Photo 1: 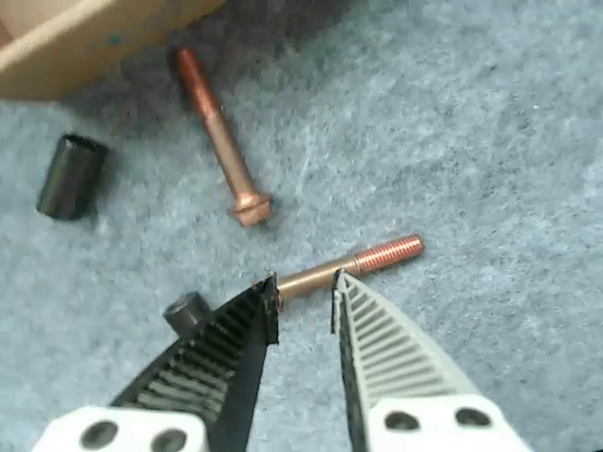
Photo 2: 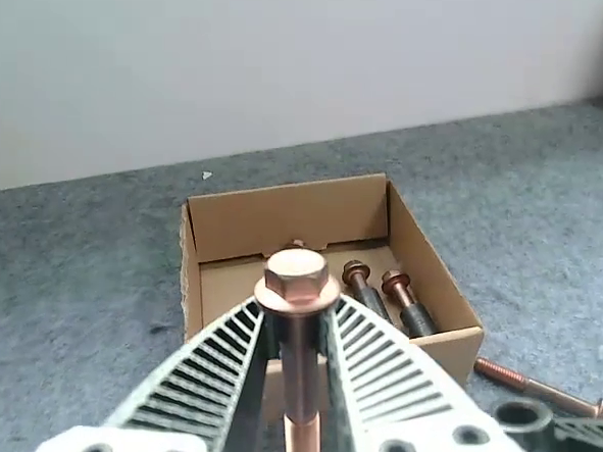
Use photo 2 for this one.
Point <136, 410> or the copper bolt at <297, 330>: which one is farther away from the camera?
The copper bolt at <297, 330>.
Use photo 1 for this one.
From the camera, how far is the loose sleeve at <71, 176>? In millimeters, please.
About 169 millimetres.
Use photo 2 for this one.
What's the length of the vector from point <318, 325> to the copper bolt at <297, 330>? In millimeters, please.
Roughly 5 millimetres.
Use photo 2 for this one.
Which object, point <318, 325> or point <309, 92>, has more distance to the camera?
Point <309, 92> is deeper.
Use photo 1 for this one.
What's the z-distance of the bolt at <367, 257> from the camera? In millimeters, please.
181 millimetres.
